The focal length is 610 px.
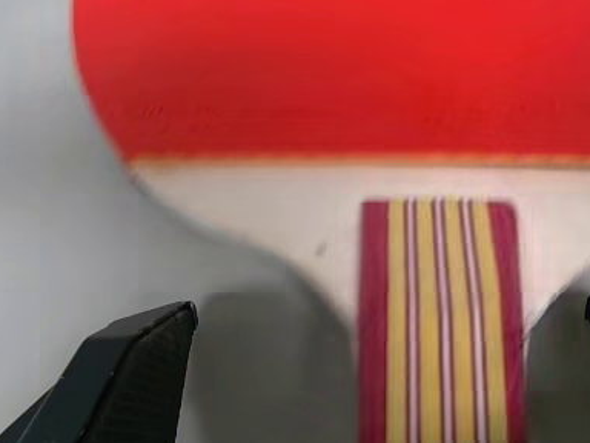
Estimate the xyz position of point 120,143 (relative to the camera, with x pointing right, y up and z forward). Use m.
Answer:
(-0.030, 0.013, 0.108)

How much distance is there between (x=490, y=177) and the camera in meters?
0.099

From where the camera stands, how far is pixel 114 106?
109 mm

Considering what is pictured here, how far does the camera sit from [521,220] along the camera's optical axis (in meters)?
0.096

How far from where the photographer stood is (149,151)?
0.107 meters

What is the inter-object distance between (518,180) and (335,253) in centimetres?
3.2

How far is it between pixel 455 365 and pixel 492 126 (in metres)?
0.042

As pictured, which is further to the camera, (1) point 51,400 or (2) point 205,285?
(2) point 205,285

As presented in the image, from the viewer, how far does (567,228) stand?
0.096 m

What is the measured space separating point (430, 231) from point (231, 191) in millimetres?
34

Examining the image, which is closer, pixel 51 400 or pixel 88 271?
pixel 51 400

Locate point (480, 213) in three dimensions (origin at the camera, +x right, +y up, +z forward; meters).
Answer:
(0.030, 0.001, 0.096)

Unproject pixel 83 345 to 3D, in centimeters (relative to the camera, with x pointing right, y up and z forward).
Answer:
(-2.6, -1.6, 7.6)

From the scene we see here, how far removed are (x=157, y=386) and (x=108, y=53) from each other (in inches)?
2.40

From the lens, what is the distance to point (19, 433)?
0.064 m

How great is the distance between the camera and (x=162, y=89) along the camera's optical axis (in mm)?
109

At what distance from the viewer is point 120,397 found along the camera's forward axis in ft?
0.231

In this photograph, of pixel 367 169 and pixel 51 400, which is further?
pixel 367 169

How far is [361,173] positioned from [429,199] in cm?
1.2

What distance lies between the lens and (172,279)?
0.379 ft

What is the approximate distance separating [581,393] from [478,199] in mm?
40
